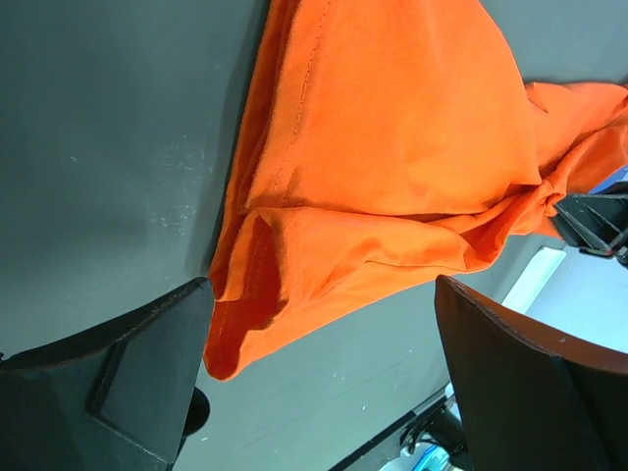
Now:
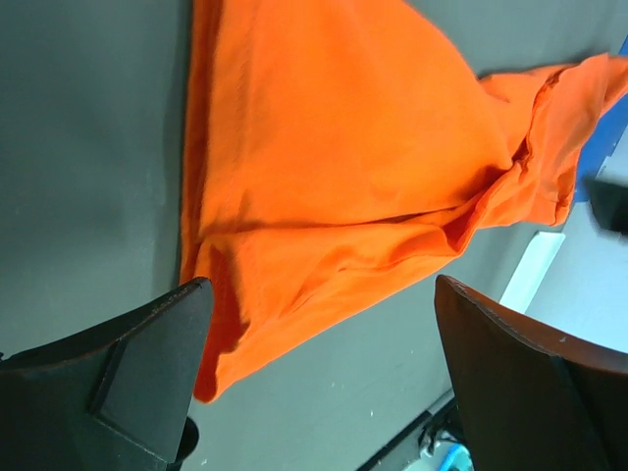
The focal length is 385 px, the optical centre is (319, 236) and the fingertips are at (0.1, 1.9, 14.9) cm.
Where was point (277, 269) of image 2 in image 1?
[315, 250]
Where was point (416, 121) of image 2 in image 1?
[461, 119]
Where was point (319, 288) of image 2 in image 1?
[345, 277]
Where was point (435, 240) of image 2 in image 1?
[457, 247]
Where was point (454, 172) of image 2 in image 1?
[485, 177]
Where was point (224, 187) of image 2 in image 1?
[278, 160]
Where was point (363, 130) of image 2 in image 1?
[412, 123]
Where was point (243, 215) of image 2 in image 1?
[291, 191]
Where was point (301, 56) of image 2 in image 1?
[372, 36]
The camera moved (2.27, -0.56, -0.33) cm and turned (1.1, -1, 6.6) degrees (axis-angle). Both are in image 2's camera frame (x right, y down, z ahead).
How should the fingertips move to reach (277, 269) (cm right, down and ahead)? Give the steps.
Same point in image 1: (315, 250)
Lens distortion: small
Without the rotation = (315, 250) rotated by (-1.1, 1, -6.6) degrees = (324, 257)
Disparity in x = 324 - 277 = 47 px
Pixels from centre = 324 - 319 = 5 px
Depth = (focal length * move right - pixels from centre * move ahead) / disparity = (385 * 2.27 - 5 * (-0.33)) / 47 = (873.95 - (-1.65)) / 47 = 875.6 / 47 = 18.6 cm
Right of the camera = (x - centre x) * depth / focal length = (277 - 319) * 18.6 / 385 = -2.0 cm
Down from the camera = (y - centre y) * depth / focal length = (269 - 236) * 18.6 / 385 = 1.6 cm
Offset = (right, down, depth) - fingertips = (-2.0, 1.6, 18.6) - (0.1, 1.9, 14.9) = (-2.1, -0.3, 3.7) cm
Is that point where the fingertips would close? no
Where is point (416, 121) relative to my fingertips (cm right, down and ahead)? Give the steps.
Same point in image 1: (461, 119)
Lens distortion: small
Without the rotation = (461, 119) rotated by (-1.1, 1, -6.6) degrees = (454, 110)
Disparity in x = 454 - 416 = 38 px
Pixels from centre = 454 - 319 = 135 px
Depth = (focal length * move right - pixels from centre * move ahead) / disparity = (385 * 2.27 - 135 * (-0.33)) / 38 = (873.95 - (-44.55)) / 38 = 918.5 / 38 = 24.2 cm
Right of the camera = (x - centre x) * depth / focal length = (416 - 319) * 24.2 / 385 = 6.1 cm
Down from the camera = (y - centre y) * depth / focal length = (121 - 236) * 24.2 / 385 = -7.2 cm
Offset = (right, down, depth) - fingertips = (6.1, -7.2, 24.2) - (0.1, 1.9, 14.9) = (6.0, -9.1, 9.3) cm
Is that point where the fingertips would close? no
